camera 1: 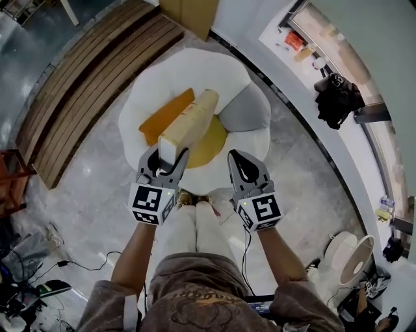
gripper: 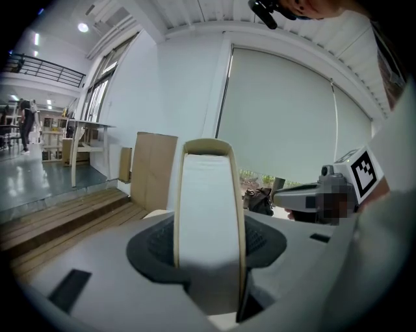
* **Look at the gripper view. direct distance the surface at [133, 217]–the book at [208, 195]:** 127 cm
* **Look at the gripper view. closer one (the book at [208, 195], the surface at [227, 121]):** The book at [208, 195]
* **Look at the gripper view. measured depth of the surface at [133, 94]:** 109 cm
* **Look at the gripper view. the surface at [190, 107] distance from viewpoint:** 95 cm
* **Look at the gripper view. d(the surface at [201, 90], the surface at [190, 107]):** 23 cm
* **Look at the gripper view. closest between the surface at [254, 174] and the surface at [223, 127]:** The surface at [223, 127]
